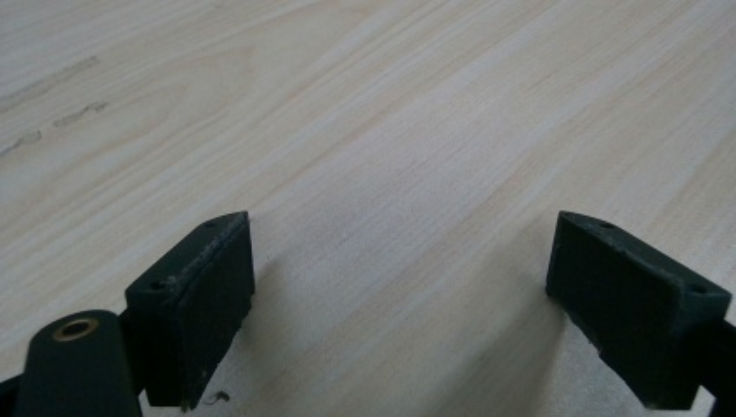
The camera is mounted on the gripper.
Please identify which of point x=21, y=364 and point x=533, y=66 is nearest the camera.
point x=21, y=364
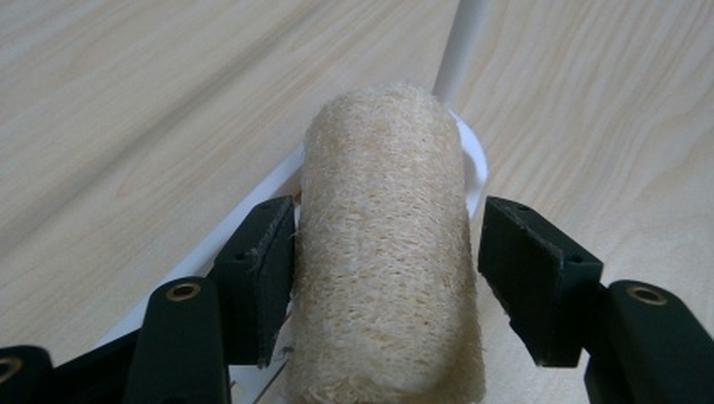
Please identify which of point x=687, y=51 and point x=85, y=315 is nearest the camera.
point x=85, y=315
